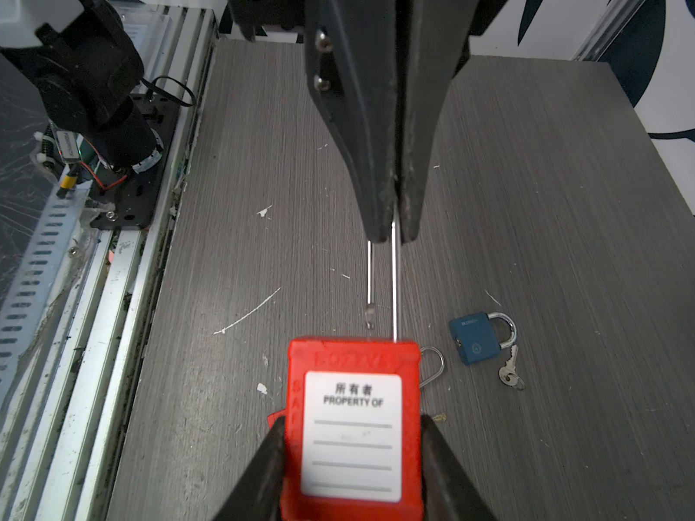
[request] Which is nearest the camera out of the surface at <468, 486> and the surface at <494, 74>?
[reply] surface at <468, 486>
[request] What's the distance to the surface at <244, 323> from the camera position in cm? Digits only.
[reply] 31.0
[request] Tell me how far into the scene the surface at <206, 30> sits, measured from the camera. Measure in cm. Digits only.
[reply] 49.4
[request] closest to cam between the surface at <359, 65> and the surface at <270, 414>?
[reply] surface at <359, 65>
